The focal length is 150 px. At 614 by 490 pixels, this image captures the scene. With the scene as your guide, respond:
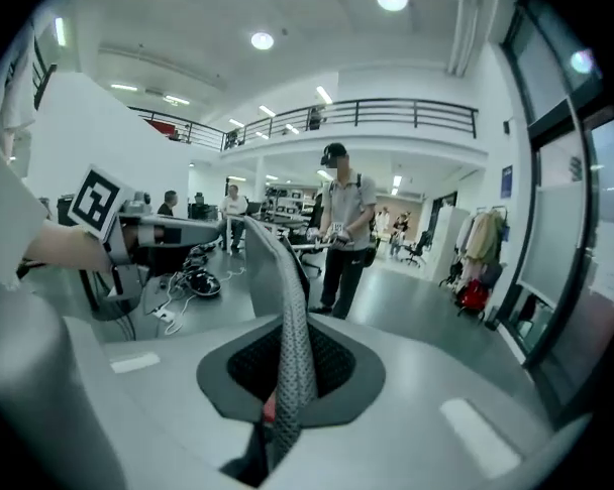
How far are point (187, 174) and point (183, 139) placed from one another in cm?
238.5

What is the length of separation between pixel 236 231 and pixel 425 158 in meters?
3.847

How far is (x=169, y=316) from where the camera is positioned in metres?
0.942

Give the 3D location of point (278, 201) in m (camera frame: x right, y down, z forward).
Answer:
(-0.770, -1.180, 3.932)

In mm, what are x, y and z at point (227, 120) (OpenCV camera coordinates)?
(-3883, -6159, 5626)

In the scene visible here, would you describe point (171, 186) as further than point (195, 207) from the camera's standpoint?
No

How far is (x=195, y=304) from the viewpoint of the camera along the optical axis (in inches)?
47.09

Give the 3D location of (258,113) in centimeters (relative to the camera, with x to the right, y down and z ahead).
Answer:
(-217.3, -595.7, 532.1)

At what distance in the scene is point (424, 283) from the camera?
2373mm

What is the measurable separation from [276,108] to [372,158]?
16.656 feet

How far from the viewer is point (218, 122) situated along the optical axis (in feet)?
18.454

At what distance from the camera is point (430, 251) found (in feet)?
10.733

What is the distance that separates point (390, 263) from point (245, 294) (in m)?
3.887

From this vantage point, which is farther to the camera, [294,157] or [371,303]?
[294,157]

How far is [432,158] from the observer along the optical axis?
2.127m

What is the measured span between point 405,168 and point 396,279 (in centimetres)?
277.1

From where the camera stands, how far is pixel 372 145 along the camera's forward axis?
8.064 feet

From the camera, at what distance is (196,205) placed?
4837 millimetres

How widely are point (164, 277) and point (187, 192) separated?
8.902ft

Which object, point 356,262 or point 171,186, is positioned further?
point 171,186

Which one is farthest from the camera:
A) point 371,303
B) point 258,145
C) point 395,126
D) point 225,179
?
point 225,179

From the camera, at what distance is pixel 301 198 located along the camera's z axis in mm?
3702

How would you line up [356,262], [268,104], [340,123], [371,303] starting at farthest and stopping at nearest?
1. [268,104]
2. [340,123]
3. [371,303]
4. [356,262]
